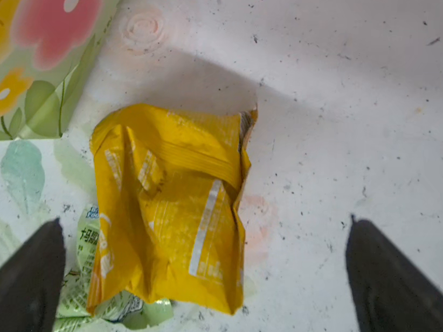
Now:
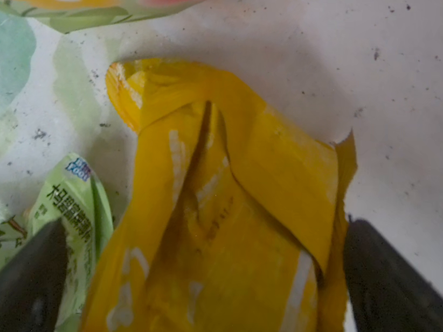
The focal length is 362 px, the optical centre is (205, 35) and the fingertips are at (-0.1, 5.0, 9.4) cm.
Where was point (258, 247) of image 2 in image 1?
[185, 189]
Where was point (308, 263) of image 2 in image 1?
[219, 184]
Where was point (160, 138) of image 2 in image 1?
[104, 155]
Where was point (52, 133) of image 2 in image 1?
[73, 203]
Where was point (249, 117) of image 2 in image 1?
[157, 121]
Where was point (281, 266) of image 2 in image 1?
[200, 192]
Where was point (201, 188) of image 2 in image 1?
[138, 173]
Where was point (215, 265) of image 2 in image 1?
[159, 205]
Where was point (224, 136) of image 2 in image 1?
[141, 139]
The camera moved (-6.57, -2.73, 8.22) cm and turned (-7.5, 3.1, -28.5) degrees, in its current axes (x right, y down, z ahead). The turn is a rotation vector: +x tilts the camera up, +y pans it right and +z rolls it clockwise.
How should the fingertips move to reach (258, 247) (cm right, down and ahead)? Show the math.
In image 1: (185, 189)
Lens distortion: small
Without the rotation = (185, 189) rotated by (7.5, -3.1, 28.5) degrees = (110, 107)
Shift in x = 110 - 258 = -148 px
Pixels from centre = 110 - 205 = -95 px
Depth = (focal length · move right - pixels from centre · move ahead) / shift = (362 · (-6.57) - (-95) · 8.22) / (-148) = (-2378.34 - (-780.9)) / (-148) = -1597.44 / (-148) = 10.8 cm
Right of the camera ≈ 1.6 cm
Down from the camera ≈ 5.9 cm
From the fingertips = (right, down, depth) - fingertips = (1.6, 5.9, 10.8) - (-0.1, 5.0, 9.4) = (1.7, 0.9, 1.4) cm
Between the fingers? maybe
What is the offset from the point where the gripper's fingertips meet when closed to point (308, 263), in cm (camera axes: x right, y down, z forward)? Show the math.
In image 1: (219, 184)
Lens distortion: small
Without the rotation = (219, 184) rotated by (7.5, -3.1, 28.5) degrees = (141, 118)
Shift in x = 141 - 308 = -167 px
Pixels from centre = 141 - 205 = -64 px
Depth = (focal length · move right - pixels from centre · move ahead) / shift = (362 · (-6.57) - (-64) · 8.22) / (-167) = (-2378.34 - (-526.08)) / (-167) = -1852.26 / (-167) = 11.1 cm
Right of the camera ≈ 3.2 cm
Down from the camera ≈ 6.5 cm
From the fingertips = (right, down, depth) - fingertips = (3.2, 6.5, 11.1) - (-0.1, 5.0, 9.4) = (3.3, 1.5, 1.7) cm
Between the fingers? no
